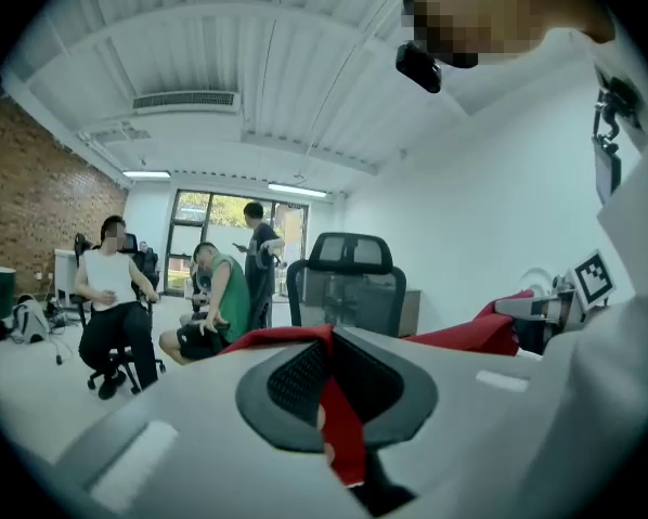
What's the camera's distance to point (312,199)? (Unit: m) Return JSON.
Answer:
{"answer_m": 4.077}
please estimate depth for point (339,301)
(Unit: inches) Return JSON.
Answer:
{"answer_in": 24.9}
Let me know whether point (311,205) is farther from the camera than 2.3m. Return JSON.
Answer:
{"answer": true}
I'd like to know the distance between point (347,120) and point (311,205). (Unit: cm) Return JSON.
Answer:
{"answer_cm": 247.1}
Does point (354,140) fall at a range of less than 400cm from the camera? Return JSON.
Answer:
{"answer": true}
